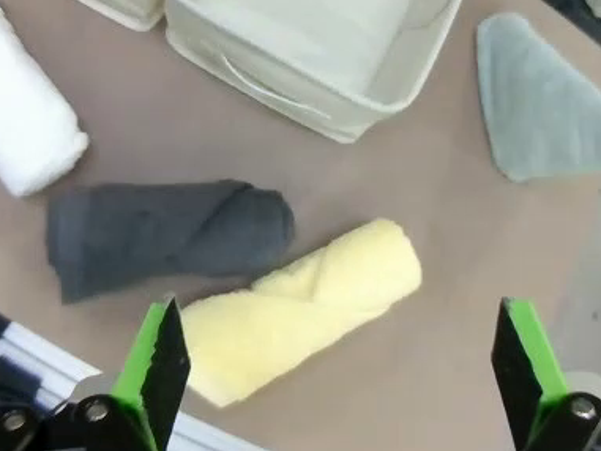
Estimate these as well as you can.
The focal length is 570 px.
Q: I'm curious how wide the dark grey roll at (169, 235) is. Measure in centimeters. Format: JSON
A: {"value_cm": 7.6}
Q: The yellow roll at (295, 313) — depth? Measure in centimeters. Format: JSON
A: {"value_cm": 45.8}
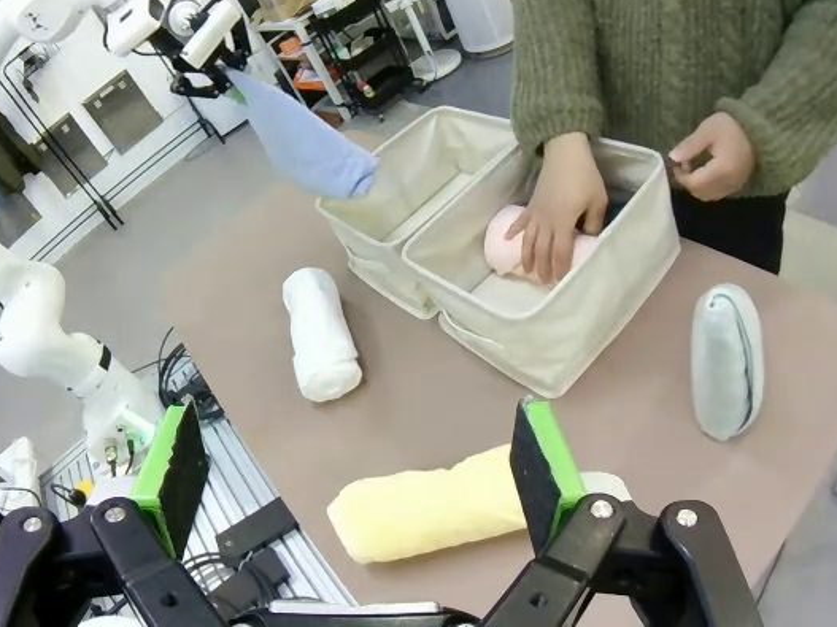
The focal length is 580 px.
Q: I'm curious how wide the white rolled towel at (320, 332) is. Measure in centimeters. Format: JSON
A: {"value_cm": 7.8}
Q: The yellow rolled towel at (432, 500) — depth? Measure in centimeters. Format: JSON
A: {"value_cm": 50.9}
